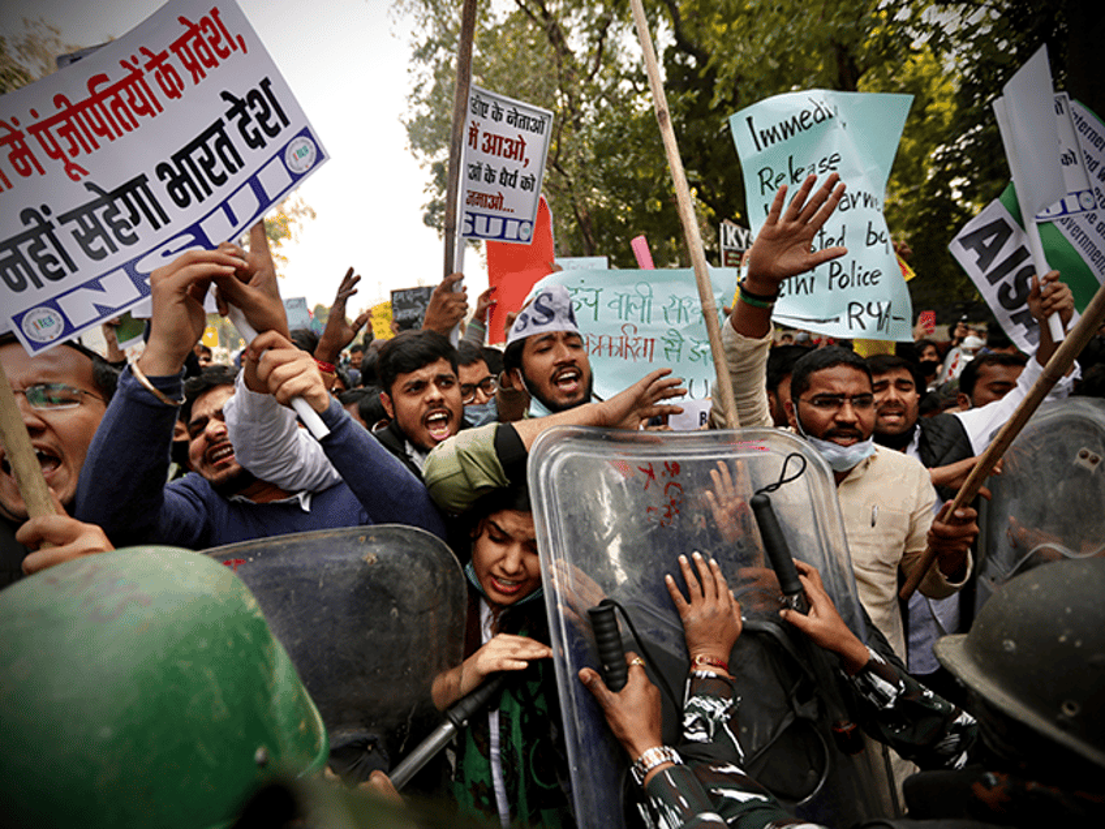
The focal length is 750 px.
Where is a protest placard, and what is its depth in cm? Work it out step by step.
Location: (858, 215)
Opposite edges: (805, 93), (865, 338)
Apparent span = sqrt((865 - 805)^2 + (338 - 93)^2) = 252 px
Actual span: about 62.7 cm
Distance from the camera = focal length * actual span / apparent span = 750 * 62.7 / 252 = 186.6 cm
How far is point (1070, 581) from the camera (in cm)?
70.5
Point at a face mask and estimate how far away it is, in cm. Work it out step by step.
Location: (839, 451)
Opposite edges: (799, 433), (869, 456)
Apparent span = sqrt((869 - 799)^2 + (456 - 433)^2) = 74 px
Actual span: about 14.2 cm
Distance from the camera = focal length * actual span / apparent span = 750 * 14.2 / 74 = 143.9 cm
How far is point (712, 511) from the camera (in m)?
0.997
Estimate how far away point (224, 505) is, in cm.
118.1
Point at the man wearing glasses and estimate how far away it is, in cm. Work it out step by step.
Location: (843, 422)
Opposite edges: (761, 231), (902, 653)
Apparent span = sqrt((902 - 761)^2 + (653 - 231)^2) = 445 px
Actual span: about 82.0 cm
Distance from the camera = focal length * actual span / apparent span = 750 * 82.0 / 445 = 138.2 cm
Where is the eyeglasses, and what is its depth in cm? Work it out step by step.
Location: (54, 396)
Opposite edges: (12, 390), (106, 402)
Apparent span = sqrt((106 - 12)^2 + (402 - 390)^2) = 95 px
Actual span: about 13.3 cm
Distance from the camera = focal length * actual span / apparent span = 750 * 13.3 / 95 = 105.0 cm
